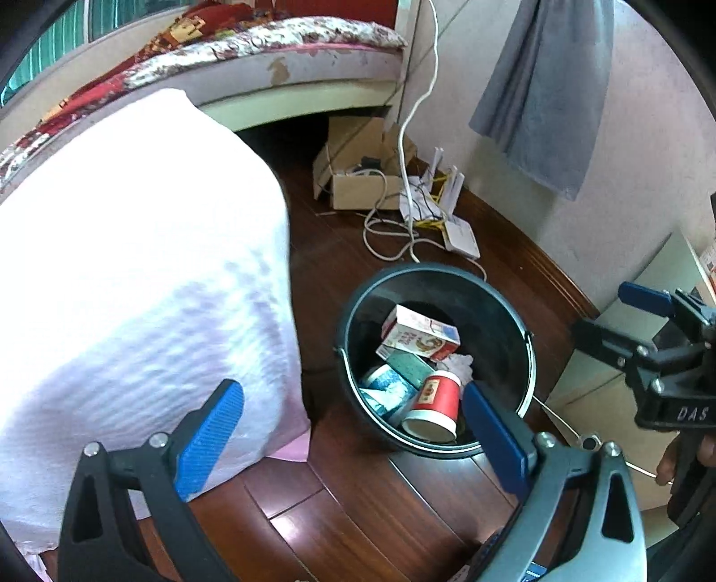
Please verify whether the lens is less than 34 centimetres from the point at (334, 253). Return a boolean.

false

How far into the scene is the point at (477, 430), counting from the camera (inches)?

about 3.7 inches

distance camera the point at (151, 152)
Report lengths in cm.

about 11.5 centimetres

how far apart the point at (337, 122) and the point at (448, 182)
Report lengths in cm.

about 41.8 centimetres

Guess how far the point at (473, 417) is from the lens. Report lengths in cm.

about 9.8 centimetres

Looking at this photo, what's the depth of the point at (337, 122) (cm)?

about 76.7 centimetres

